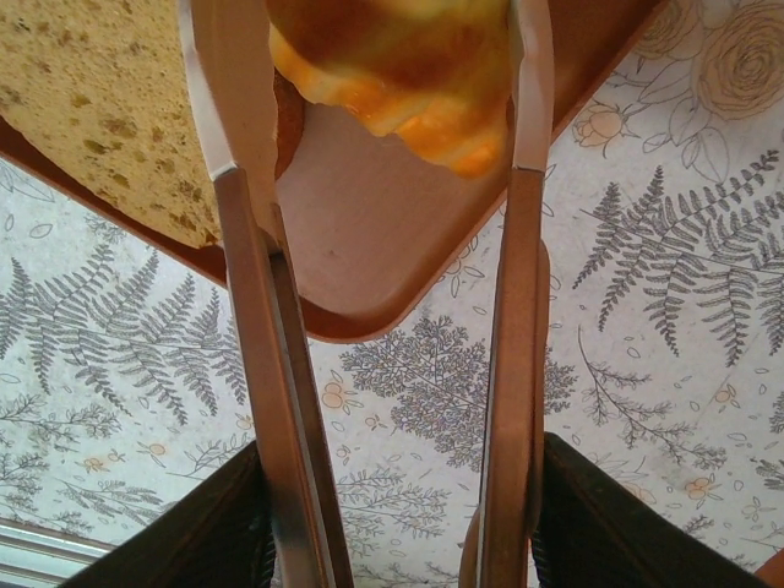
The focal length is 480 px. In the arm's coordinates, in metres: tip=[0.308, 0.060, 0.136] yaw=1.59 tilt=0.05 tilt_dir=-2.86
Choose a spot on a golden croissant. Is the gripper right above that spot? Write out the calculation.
Golden croissant: at (392, 55)
Where the gripper would land: (403, 256)
Gap right in the picture: about -0.003 m
Gap up in the picture: about 0.077 m
Picture right, in the arm's axes = (cos(yaw), sin(yaw)) = (cos(1.59), sin(1.59)) = (-0.019, 1.000)
Picture up, in the arm's axes = (-sin(yaw), cos(yaw)) = (-1.000, -0.019)
Move = gap right * picture right + gap up * picture up = -0.003 * (-0.019, 1.000) + 0.077 * (-1.000, -0.019) = (-0.077, -0.004) m
Target = tip + move = (0.308, 0.060) + (-0.077, -0.004) = (0.231, 0.056) m
Length of the move = sqrt((-0.077)^2 + (-0.004)^2) = 0.077 m
Lined up (within 0.02 m)? 0.077 >= 0.02, so no
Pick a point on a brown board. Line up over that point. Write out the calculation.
Brown board: at (368, 246)
Where the gripper would land: (403, 256)
Gap right in the picture: about -0.016 m
Gap up in the picture: about 0.005 m
Picture right, in the arm's axes = (cos(yaw), sin(yaw)) = (cos(1.59), sin(1.59)) = (-0.019, 1.000)
Picture up, in the arm's axes = (-sin(yaw), cos(yaw)) = (-1.000, -0.019)
Move = gap right * picture right + gap up * picture up = -0.016 * (-0.019, 1.000) + 0.005 * (-1.000, -0.019) = (-0.005, -0.016) m
Target = tip + move = (0.308, 0.060) + (-0.005, -0.016) = (0.303, 0.044) m
Length of the move = sqrt((-0.005)^2 + (-0.016)^2) = 0.017 m
Lined up already (within 0.02 m)? 0.017 < 0.02, so yes
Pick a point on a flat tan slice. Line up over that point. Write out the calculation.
Flat tan slice: at (98, 110)
Where the gripper would land: (403, 256)
Gap right in the picture: about -0.105 m
Gap up in the picture: about 0.063 m
Picture right, in the arm's axes = (cos(yaw), sin(yaw)) = (cos(1.59), sin(1.59)) = (-0.019, 1.000)
Picture up, in the arm's axes = (-sin(yaw), cos(yaw)) = (-1.000, -0.019)
Move = gap right * picture right + gap up * picture up = -0.105 * (-0.019, 1.000) + 0.063 * (-1.000, -0.019) = (-0.061, -0.106) m
Target = tip + move = (0.308, 0.060) + (-0.061, -0.106) = (0.247, -0.046) m
Length of the move = sqrt((-0.061)^2 + (-0.106)^2) = 0.122 m
Lined up already (within 0.02 m)? 0.122 >= 0.02, so no
